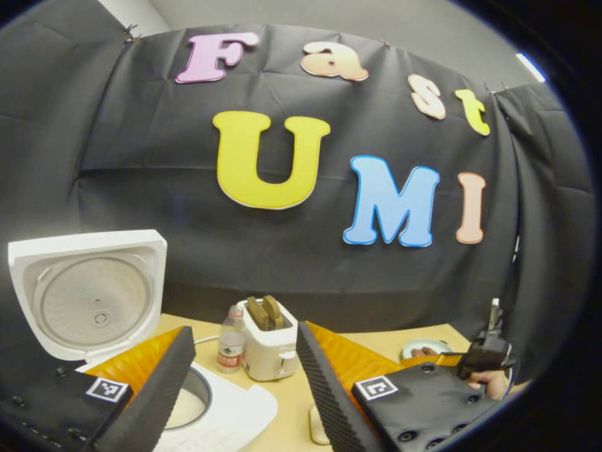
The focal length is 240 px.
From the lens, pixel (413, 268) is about 81.1 centimeters away.
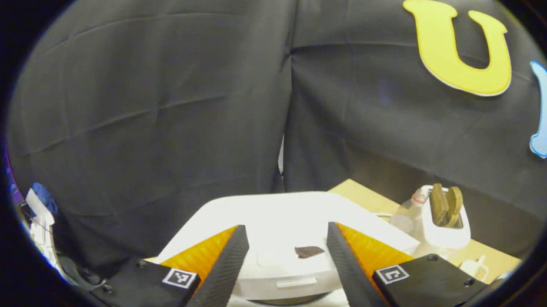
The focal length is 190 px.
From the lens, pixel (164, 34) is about 43.1 centimeters away.
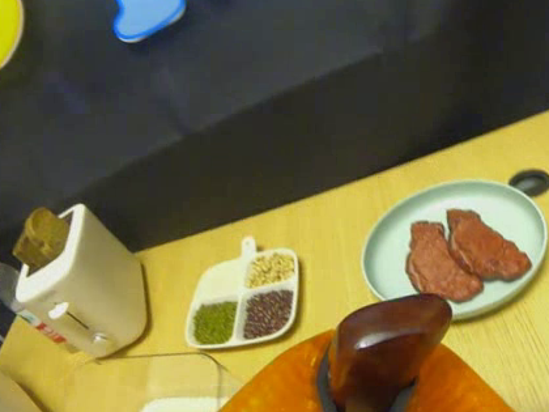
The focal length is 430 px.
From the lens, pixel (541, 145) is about 48.6 centimeters away.
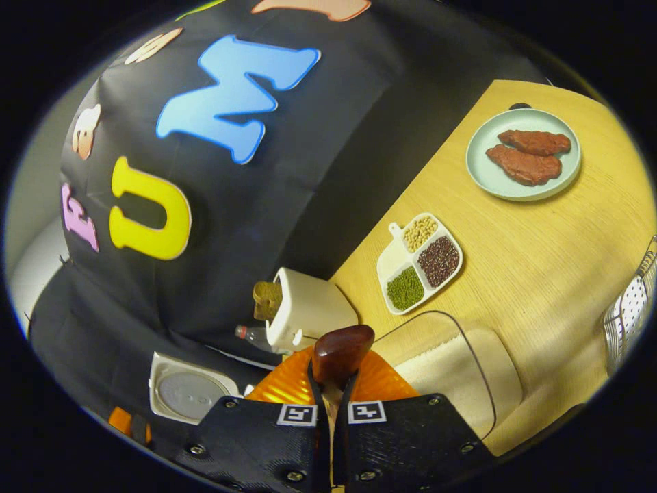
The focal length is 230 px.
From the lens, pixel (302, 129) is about 39.5 centimeters away.
